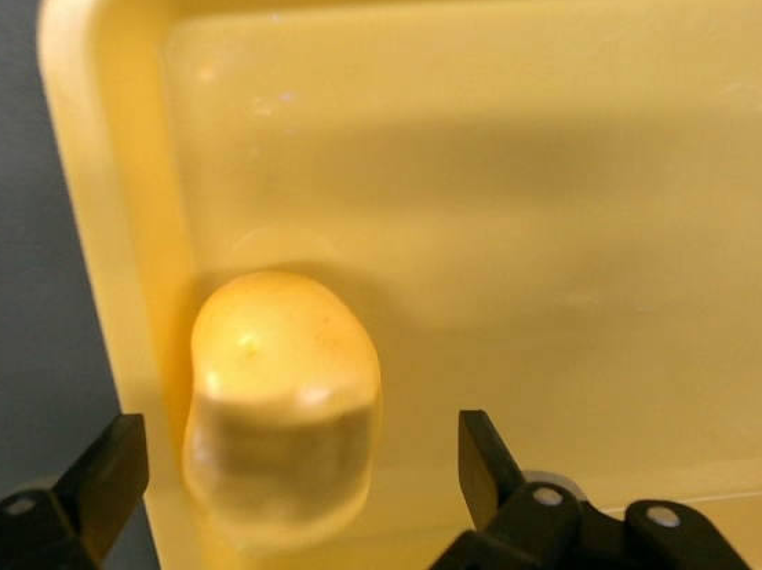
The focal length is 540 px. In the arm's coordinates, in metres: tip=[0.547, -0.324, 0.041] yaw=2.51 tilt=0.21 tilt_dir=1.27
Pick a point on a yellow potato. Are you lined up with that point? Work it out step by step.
Yellow potato: at (285, 376)
Where the gripper would land: (304, 447)
Offset right in the picture ≈ -0.004 m
Offset up in the picture ≈ 0.026 m
Picture right, in the arm's axes = (cos(yaw), sin(yaw)) = (cos(2.51), sin(2.51)) = (-0.807, 0.590)
Picture up, in the arm's axes = (-sin(yaw), cos(yaw)) = (-0.590, -0.807)
Move = offset right * picture right + offset up * picture up = -0.004 * (-0.807, 0.590) + 0.026 * (-0.590, -0.807) = (-0.012, -0.023) m
New position = tip + move = (0.547, -0.324) + (-0.012, -0.023) = (0.535, -0.347) m
Distance to move = sqrt((-0.012)^2 + (-0.023)^2) = 0.026 m
Lined up (within 0.02 m)? 0.026 >= 0.02, so no
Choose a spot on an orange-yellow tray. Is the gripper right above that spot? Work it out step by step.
Orange-yellow tray: at (99, 185)
Where the gripper would land: (304, 447)
Offset right in the picture ≈ -0.056 m
Offset up in the picture ≈ 0.080 m
Picture right, in the arm's axes = (cos(yaw), sin(yaw)) = (cos(2.51), sin(2.51)) = (-0.807, 0.590)
Picture up, in the arm's axes = (-sin(yaw), cos(yaw)) = (-0.590, -0.807)
Move = offset right * picture right + offset up * picture up = -0.056 * (-0.807, 0.590) + 0.080 * (-0.590, -0.807) = (-0.002, -0.098) m
New position = tip + move = (0.547, -0.324) + (-0.002, -0.098) = (0.545, -0.422) m
Distance to move = sqrt((-0.002)^2 + (-0.098)^2) = 0.098 m
Lined up (within 0.02 m)? 0.098 >= 0.02, so no
